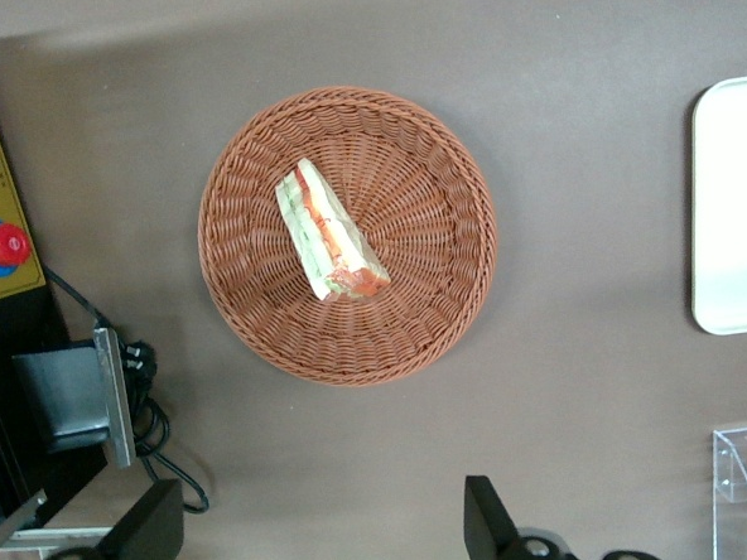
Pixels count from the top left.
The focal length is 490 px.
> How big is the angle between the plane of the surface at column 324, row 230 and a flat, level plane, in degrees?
Roughly 40°
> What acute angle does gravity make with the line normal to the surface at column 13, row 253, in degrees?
Roughly 89°
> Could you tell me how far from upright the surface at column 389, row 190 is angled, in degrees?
Roughly 85°
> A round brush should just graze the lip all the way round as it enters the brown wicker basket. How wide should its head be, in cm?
Roughly 27.5 cm
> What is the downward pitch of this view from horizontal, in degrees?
Roughly 77°
